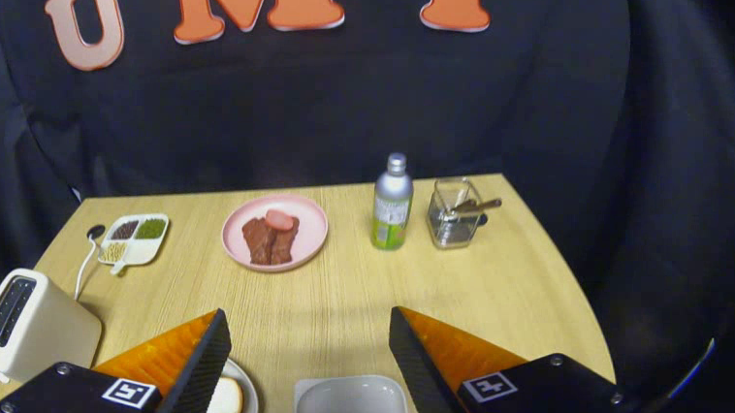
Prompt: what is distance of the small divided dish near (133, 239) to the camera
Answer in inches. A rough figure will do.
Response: That's 21 in.

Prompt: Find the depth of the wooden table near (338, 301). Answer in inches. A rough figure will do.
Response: Depth: 19 in.

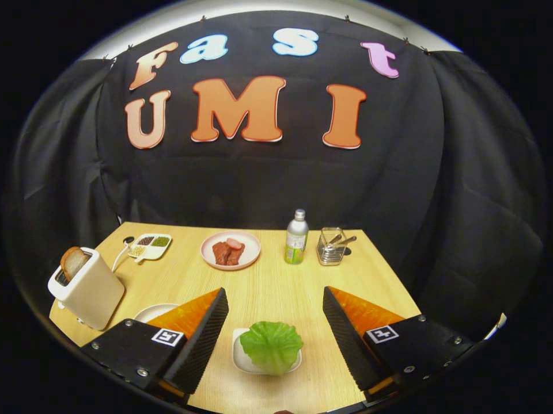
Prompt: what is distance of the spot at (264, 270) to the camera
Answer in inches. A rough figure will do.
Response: That's 22 in.

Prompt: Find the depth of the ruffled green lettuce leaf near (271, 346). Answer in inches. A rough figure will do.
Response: Depth: 8 in.

